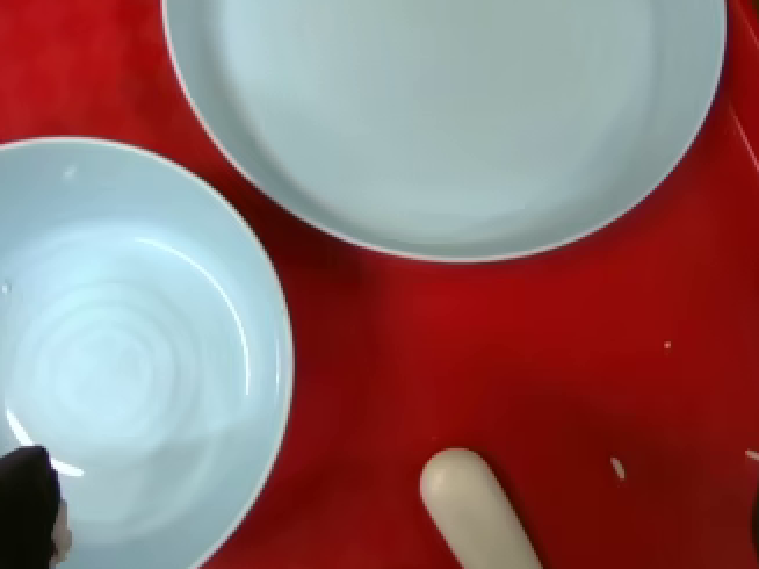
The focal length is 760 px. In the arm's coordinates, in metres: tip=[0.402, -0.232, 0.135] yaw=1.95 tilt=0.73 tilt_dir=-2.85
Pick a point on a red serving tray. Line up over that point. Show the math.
Red serving tray: pixel (669, 347)
Going straight down, the gripper lands at: (376, 451)
Offset right in the image ≈ 0.094 m
Offset up in the image ≈ 0.034 m
Image right, in the arm's axes = (cos(yaw), sin(yaw)) = (cos(1.95), sin(1.95)) = (-0.370, 0.929)
Image up, in the arm's axes = (-sin(yaw), cos(yaw)) = (-0.929, -0.370)
Move = offset right · image right + offset up · image up = 0.094 · (-0.370, 0.929) + 0.034 · (-0.929, -0.370) = (-0.066, 0.075) m
New position = tip + move = (0.402, -0.232) + (-0.066, 0.075) = (0.336, -0.157) m
Length of the move = √((-0.066)² + 0.075²) = 0.100 m
Lined up before moving (within 0.02 m)? 0.100 ≥ 0.02, so no
